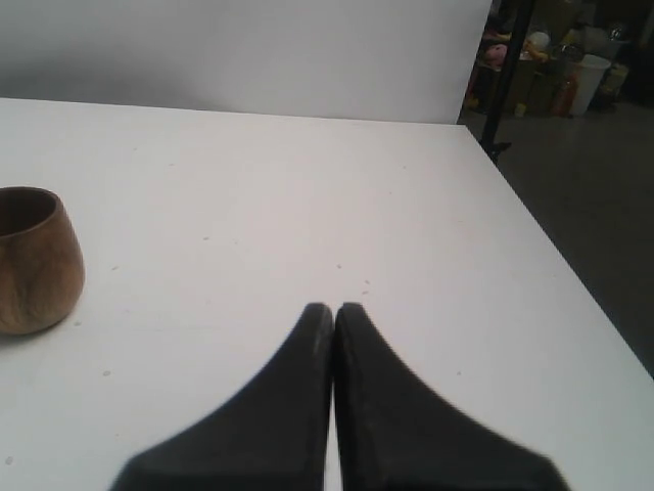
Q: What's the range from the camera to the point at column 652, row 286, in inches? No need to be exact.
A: 71 inches
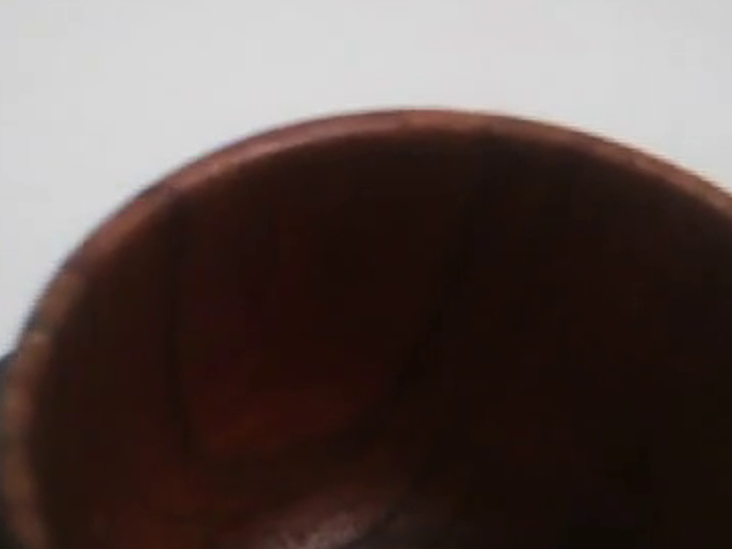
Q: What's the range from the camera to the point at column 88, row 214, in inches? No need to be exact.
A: 9 inches
